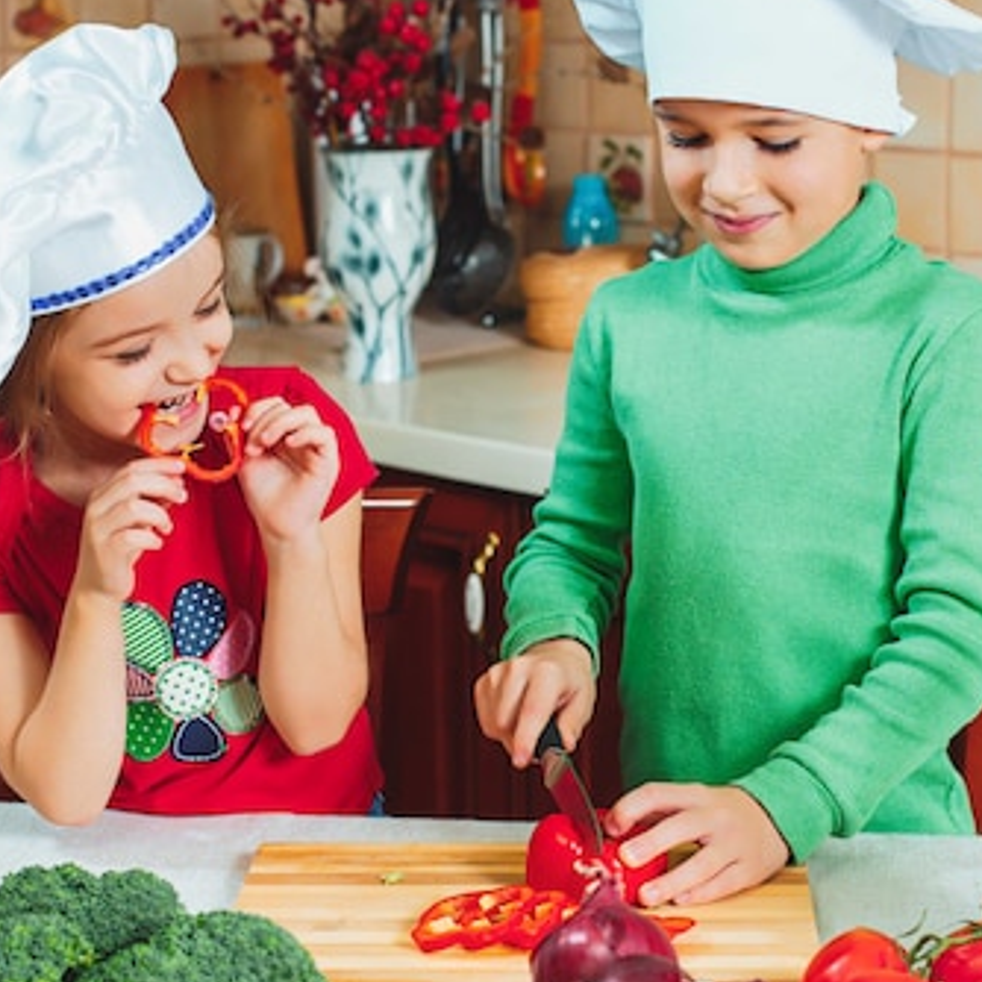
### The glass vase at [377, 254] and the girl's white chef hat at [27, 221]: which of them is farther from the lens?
the glass vase

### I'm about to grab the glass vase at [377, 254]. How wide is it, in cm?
11.4 cm

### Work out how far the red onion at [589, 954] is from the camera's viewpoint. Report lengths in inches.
77.2 in

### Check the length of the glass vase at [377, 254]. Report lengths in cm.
22.8 cm

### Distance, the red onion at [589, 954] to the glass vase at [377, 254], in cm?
217.2 cm

